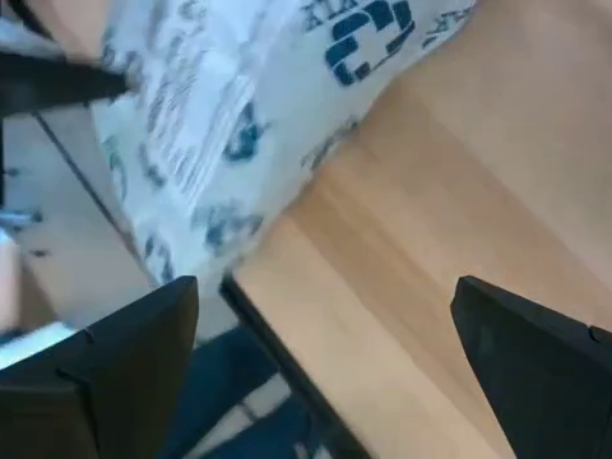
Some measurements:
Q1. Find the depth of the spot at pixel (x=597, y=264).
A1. 133 mm from the camera.

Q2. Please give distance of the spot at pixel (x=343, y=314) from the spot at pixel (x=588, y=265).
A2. It comes to 107 mm.

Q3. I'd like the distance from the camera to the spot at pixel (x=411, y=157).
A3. It's 160 mm away.

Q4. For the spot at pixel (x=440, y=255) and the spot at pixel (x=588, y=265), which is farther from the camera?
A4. The spot at pixel (x=440, y=255) is deeper.

